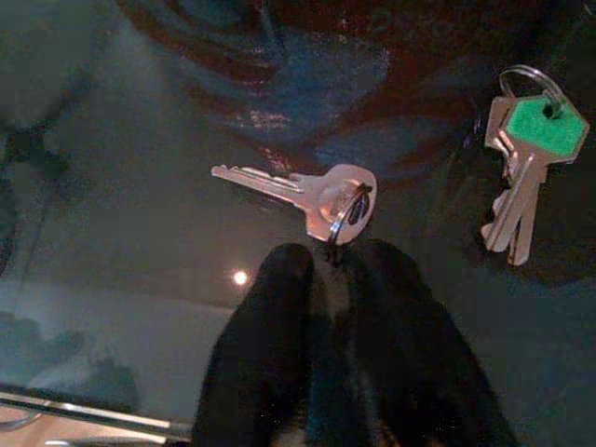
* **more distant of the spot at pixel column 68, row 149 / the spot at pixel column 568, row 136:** spot at pixel column 68, row 149
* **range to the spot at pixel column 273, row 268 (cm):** 8.4
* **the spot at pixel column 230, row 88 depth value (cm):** 14.0
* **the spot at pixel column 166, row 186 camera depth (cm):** 13.0
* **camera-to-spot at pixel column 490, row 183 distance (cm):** 11.4
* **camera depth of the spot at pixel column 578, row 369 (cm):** 9.8
